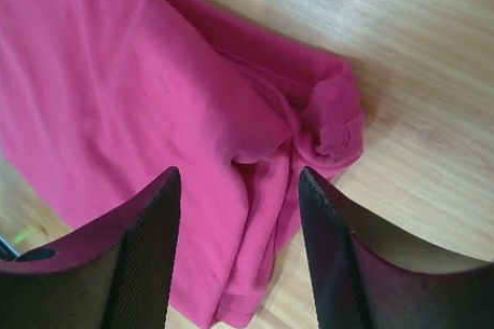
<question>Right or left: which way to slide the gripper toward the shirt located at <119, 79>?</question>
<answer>Left</answer>
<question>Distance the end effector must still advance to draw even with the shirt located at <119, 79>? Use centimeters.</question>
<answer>6.2cm</answer>
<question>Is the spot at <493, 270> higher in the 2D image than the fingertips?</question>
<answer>No</answer>
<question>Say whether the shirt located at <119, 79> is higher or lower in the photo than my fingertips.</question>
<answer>Higher</answer>
